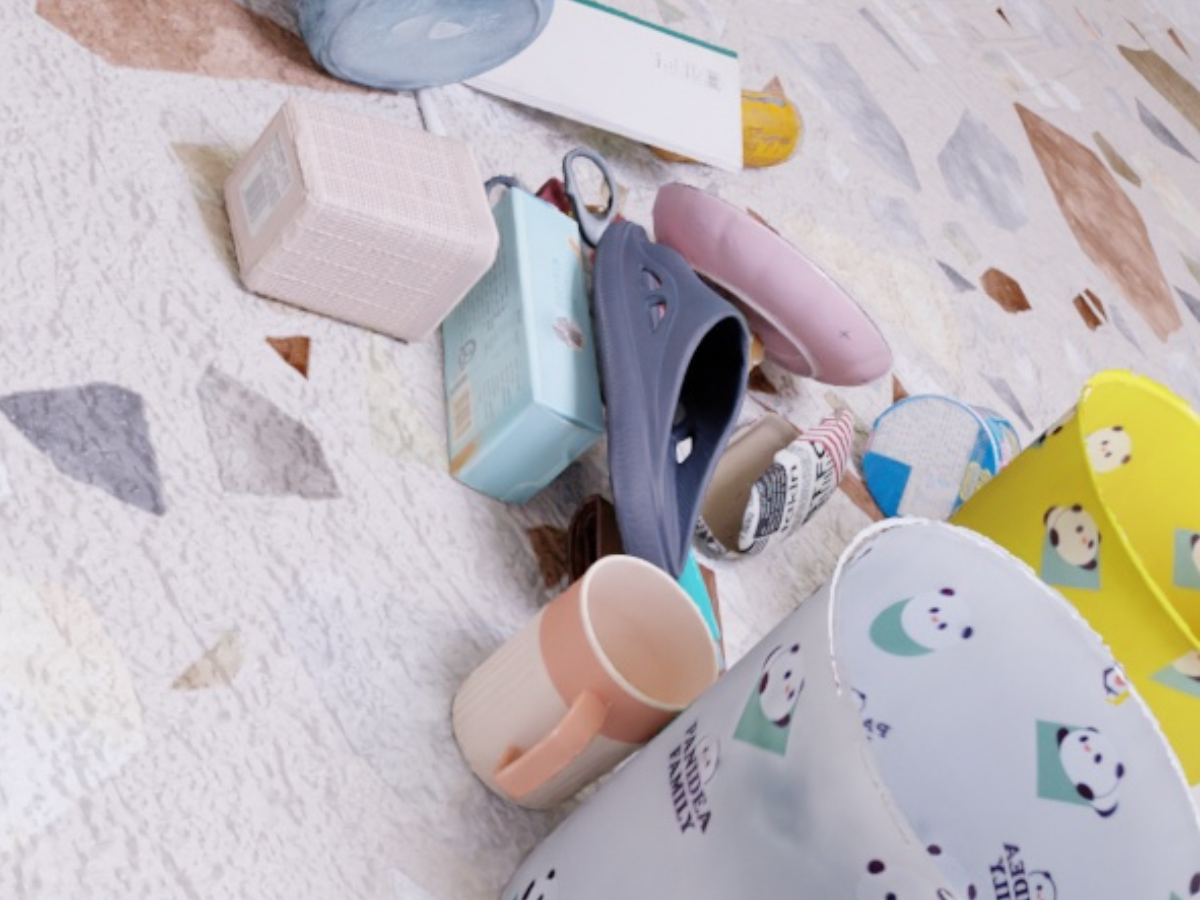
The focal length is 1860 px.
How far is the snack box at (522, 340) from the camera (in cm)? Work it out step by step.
Edge pixels: (508, 178), (530, 499)
True size ≈ 18.0 cm
Size in pixels = √((530 - 508)² + (499 - 178)²) = 322 px
Depth = focal length × true size / size in pixels = 1860 × 18.0 / 322 = 104.0 cm
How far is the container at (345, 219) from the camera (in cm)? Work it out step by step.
Edge pixels: (228, 176), (493, 260)
True size ≈ 14.9 cm
Size in pixels = √((493 - 228)² + (260 - 176)²) = 278 px
Depth = focal length × true size / size in pixels = 1860 × 14.9 / 278 = 99.7 cm
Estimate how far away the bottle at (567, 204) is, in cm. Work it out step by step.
Edge pixels: (547, 178), (763, 363)
True size ≈ 18.0 cm
Size in pixels = √((763 - 547)² + (363 - 178)²) = 284 px
Depth = focal length × true size / size in pixels = 1860 × 18.0 / 284 = 117.9 cm
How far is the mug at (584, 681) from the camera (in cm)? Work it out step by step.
Edge pixels: (475, 776), (687, 594)
True size ≈ 13.1 cm
Size in pixels = √((687 - 475)² + (776 - 594)²) = 279 px
Depth = focal length × true size / size in pixels = 1860 × 13.1 / 279 = 87.3 cm
